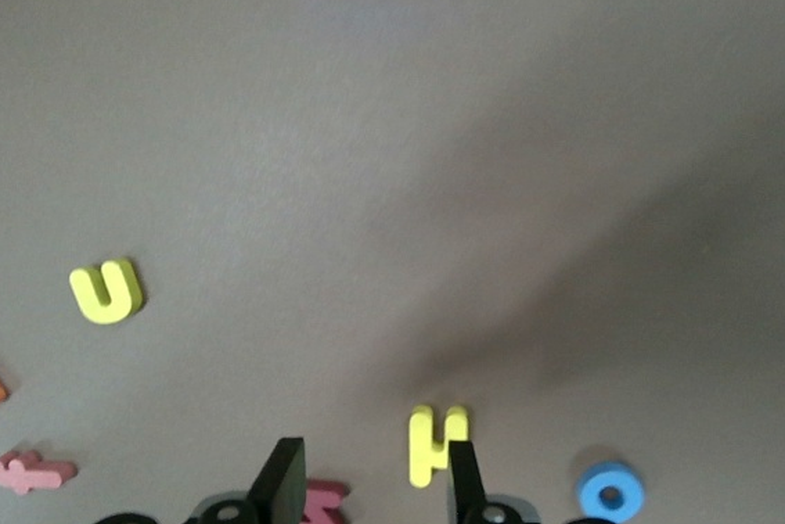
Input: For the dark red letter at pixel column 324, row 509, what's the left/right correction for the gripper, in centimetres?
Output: Left 2.7 centimeters
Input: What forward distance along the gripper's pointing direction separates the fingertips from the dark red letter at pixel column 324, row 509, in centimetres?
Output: 6.1 centimeters
